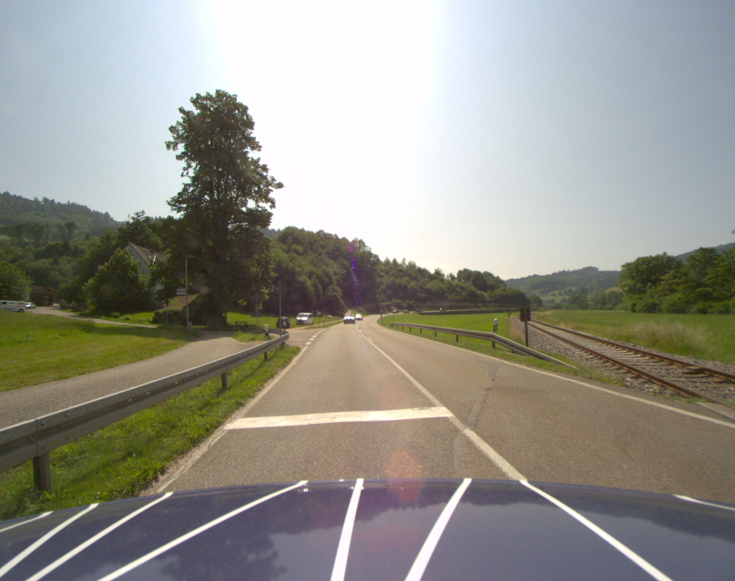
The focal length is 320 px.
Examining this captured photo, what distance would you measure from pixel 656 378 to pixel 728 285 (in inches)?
3137

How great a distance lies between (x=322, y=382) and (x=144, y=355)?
8636 mm

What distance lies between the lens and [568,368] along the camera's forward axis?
30.2 ft

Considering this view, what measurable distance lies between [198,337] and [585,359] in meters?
24.3

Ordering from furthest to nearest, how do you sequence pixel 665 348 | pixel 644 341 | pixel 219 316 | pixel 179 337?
pixel 219 316, pixel 179 337, pixel 644 341, pixel 665 348

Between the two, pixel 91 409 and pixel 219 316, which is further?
pixel 219 316

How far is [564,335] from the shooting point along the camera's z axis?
2393cm

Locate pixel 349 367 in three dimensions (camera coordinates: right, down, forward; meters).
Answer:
(-0.59, 2.47, 9.95)

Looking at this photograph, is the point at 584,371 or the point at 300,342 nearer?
the point at 584,371

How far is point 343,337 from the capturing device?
23064 millimetres

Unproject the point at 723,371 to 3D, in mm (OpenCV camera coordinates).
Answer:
(9990, 2286, 9014)

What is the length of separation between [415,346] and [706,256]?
8658 centimetres

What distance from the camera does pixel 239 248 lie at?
36.1 m

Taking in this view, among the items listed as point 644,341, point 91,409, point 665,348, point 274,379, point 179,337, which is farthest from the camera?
point 179,337

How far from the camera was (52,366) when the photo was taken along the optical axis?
8.64 m

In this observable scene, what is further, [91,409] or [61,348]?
[61,348]

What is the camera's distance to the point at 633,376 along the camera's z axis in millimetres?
8169

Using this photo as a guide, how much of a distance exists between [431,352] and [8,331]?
774 inches

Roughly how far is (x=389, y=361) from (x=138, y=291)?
204 feet

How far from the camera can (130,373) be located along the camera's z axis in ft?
28.4

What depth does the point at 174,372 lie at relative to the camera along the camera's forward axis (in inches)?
343

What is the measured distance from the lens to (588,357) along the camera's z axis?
1213 cm

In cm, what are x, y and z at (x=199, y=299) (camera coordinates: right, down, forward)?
(-2090, 122, 3904)
